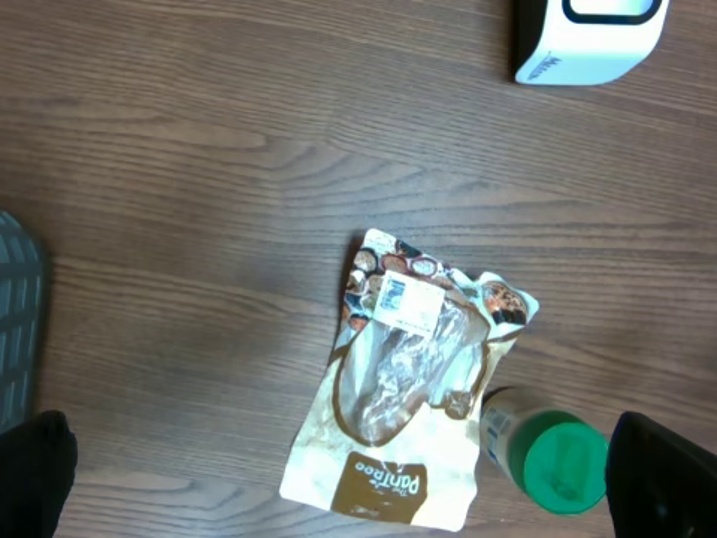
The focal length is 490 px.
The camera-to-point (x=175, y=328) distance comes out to 0.377 m.
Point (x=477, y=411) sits 0.410 m from the camera.
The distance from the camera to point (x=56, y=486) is 0.084 m.
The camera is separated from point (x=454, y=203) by 0.408 m.
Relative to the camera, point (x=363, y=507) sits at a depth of 0.392 m.
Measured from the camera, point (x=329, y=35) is 0.387 m away.
